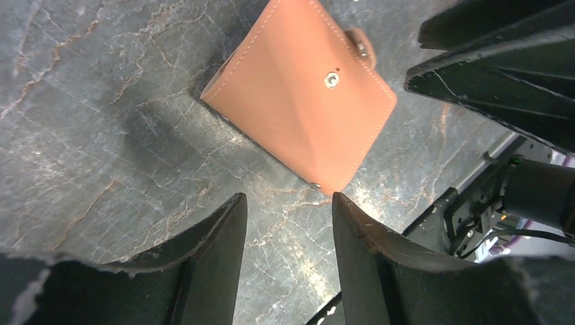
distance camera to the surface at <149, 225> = 15.5 centimeters
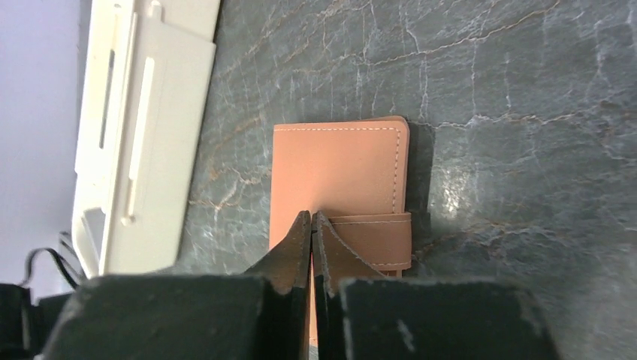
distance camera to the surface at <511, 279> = 11.2 centimeters
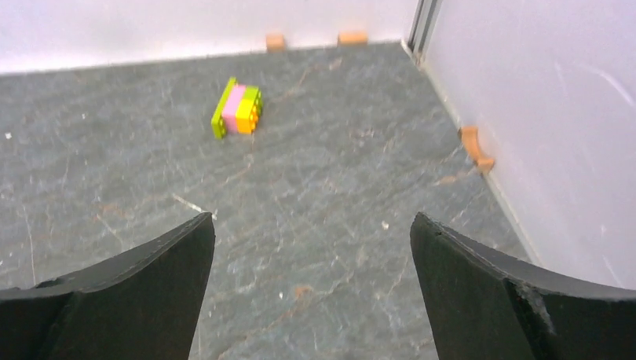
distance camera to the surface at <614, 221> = 31.8 centimeters
